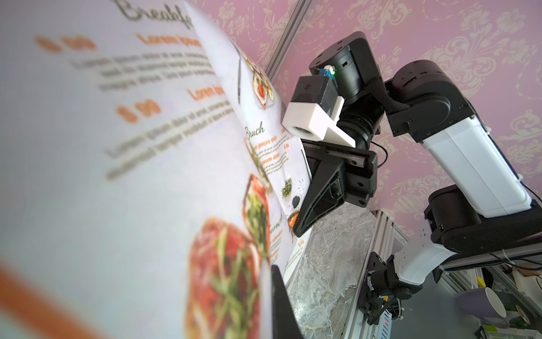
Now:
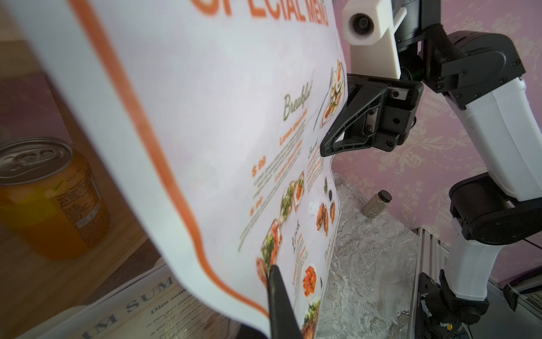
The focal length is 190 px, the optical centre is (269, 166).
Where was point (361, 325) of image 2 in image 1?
[313, 299]
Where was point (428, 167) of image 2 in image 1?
[399, 157]
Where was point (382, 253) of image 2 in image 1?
[342, 233]
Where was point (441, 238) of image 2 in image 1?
[395, 221]
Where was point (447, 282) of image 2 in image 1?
[394, 266]
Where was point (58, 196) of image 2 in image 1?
out of view
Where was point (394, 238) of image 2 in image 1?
[355, 219]
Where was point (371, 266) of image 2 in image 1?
[330, 245]
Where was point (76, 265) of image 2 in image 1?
out of view
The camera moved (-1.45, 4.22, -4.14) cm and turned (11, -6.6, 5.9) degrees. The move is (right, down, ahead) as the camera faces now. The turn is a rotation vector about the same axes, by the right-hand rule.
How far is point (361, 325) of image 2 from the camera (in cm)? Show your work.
Same point in image 1: (313, 299)
Lens distortion: small, but non-square pixels can throw off triangulation
Depth: about 45.3 cm
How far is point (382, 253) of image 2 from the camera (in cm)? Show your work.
Same point in image 1: (342, 233)
Lens distortion: small, but non-square pixels can throw off triangulation
Depth: about 62.1 cm
